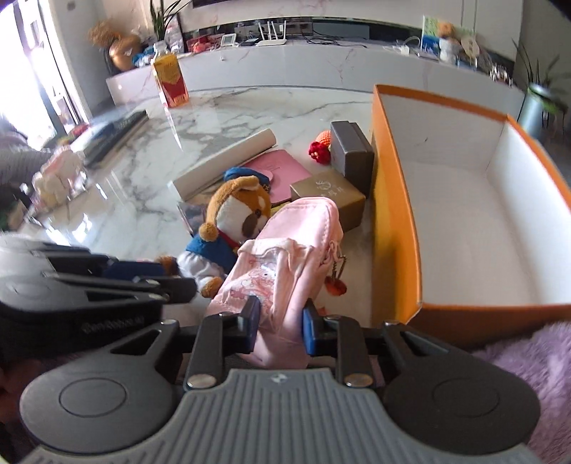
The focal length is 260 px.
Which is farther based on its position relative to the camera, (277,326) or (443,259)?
(443,259)

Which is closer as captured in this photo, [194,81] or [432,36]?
[432,36]

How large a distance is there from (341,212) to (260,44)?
1.81m

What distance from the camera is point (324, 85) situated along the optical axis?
1.57 meters

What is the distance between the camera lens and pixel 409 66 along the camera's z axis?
1.28m

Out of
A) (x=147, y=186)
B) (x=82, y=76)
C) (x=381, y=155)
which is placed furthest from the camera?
(x=82, y=76)

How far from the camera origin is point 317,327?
94 mm

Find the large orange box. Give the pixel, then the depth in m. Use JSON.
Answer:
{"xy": [392, 213], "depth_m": 0.188}

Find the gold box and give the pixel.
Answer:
[328,194]

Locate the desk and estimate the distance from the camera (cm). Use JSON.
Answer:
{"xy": [142, 199], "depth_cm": 37.2}

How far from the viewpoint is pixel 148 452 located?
32mm

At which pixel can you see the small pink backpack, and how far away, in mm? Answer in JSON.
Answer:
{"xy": [285, 250], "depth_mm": 138}

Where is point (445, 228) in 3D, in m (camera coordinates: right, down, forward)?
(0.200, -0.016, 0.276)

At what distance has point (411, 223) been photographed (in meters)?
0.14

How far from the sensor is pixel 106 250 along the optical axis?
0.32 metres

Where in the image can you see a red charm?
(335, 283)

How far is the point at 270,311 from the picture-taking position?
0.412 ft

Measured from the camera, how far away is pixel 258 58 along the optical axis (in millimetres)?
1537

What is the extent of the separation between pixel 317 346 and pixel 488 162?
1.367 feet

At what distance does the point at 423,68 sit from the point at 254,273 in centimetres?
183.7

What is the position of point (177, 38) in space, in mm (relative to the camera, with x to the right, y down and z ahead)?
(-853, -1723, 1655)

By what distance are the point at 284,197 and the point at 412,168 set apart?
0.20 metres
